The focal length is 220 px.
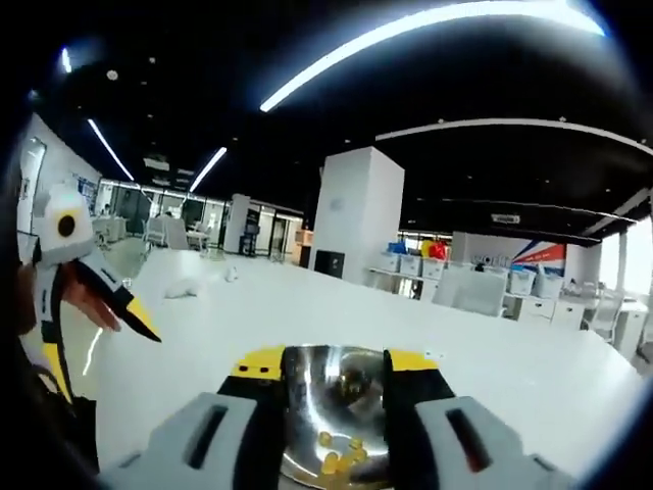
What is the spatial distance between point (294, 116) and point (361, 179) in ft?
4.616

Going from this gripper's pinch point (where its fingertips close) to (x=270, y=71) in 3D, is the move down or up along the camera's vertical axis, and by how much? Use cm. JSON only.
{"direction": "up", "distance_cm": 206.4}

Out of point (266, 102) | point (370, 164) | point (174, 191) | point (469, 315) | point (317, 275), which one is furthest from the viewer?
point (174, 191)

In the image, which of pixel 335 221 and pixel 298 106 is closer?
pixel 298 106

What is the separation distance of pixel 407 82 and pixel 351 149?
1781mm

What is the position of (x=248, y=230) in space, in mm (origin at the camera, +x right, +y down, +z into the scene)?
(-2563, -470, 5910)

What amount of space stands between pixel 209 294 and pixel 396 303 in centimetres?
76.6

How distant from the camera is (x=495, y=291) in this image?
103.2 cm

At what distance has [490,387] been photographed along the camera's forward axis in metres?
0.255

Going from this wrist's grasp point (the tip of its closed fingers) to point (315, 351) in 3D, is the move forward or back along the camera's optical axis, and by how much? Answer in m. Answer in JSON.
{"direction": "forward", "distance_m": 0.099}

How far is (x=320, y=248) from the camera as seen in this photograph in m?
3.452

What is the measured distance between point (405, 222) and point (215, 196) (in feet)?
19.577

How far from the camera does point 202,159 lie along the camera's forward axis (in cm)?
432.4

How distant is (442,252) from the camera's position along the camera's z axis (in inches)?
87.20

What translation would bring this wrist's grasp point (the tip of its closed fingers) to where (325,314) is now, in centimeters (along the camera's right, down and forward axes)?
(-4.4, 16.0, 52.4)

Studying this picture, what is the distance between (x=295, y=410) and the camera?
0.168 meters

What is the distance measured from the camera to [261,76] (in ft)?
6.068

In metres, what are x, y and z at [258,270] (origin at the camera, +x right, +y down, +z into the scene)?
(-0.474, 0.145, 1.249)

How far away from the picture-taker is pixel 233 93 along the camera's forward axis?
2132 mm

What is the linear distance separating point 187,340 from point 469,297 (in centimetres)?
146.4

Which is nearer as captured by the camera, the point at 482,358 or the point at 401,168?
the point at 482,358

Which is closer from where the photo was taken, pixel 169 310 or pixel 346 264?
pixel 169 310

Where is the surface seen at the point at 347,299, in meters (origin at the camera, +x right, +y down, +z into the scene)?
(0.047, 0.227, 0.898)

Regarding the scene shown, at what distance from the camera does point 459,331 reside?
58.8 centimetres

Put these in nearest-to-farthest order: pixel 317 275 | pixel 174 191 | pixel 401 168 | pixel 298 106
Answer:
pixel 317 275, pixel 298 106, pixel 401 168, pixel 174 191

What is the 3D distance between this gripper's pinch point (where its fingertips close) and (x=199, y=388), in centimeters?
24.7

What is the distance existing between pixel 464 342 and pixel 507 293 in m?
1.739
